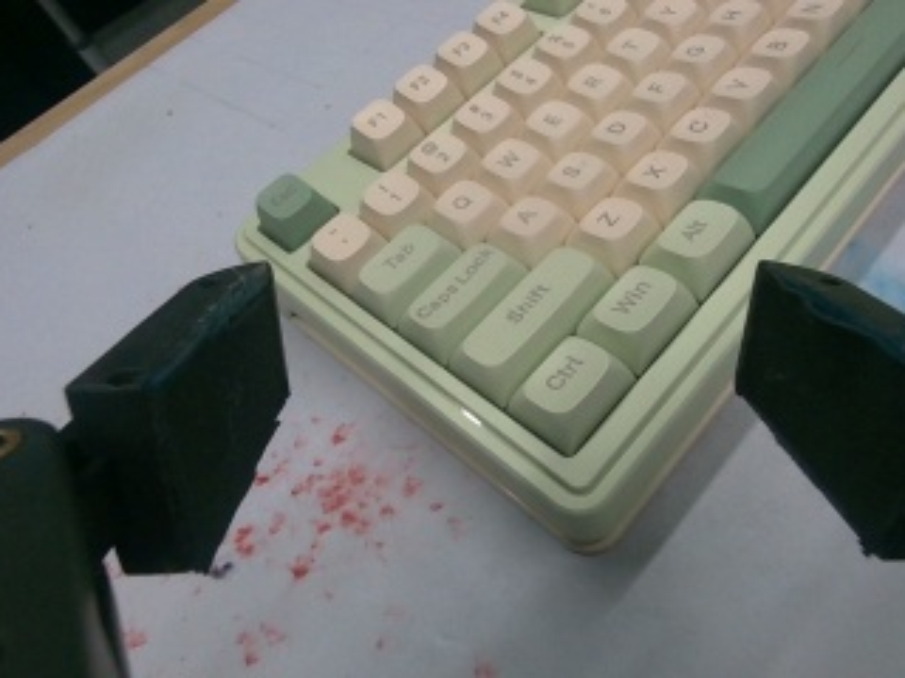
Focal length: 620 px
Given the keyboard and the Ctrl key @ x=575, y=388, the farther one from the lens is the keyboard.
